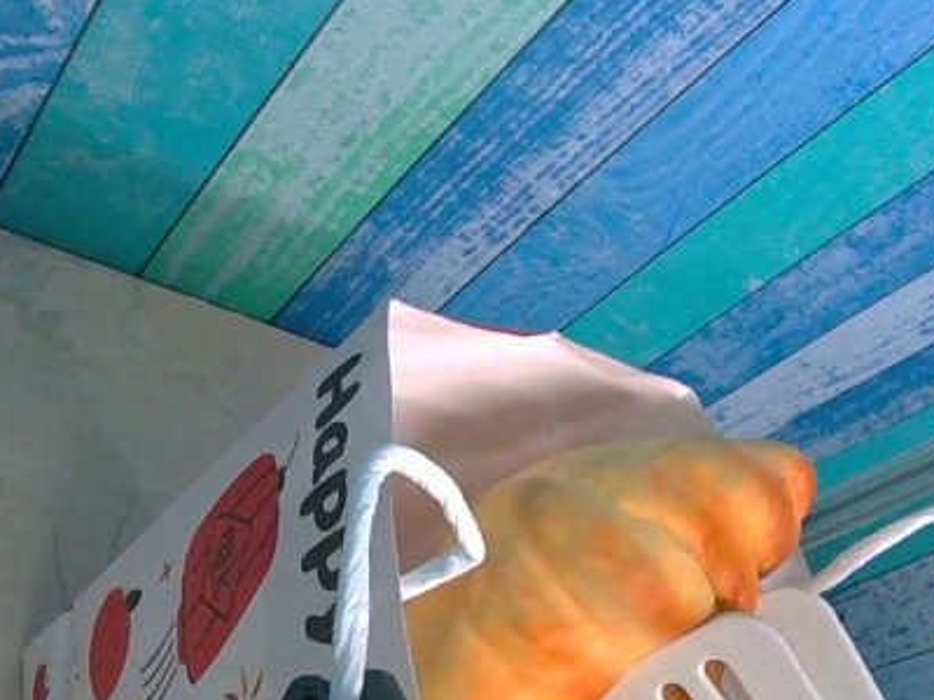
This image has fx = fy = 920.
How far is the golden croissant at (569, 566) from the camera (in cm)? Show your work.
Physical size ≈ 5.0 cm
Endpoints: (495, 486), (649, 652)
Apparent size = √((649 - 495)² + (652 - 486)²) = 226 px
Depth = focal length × physical size / apparent size = 920 × 5.0 / 226 = 20.4 cm
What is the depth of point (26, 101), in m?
0.450
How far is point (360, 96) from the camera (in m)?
0.474
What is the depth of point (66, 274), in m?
0.501
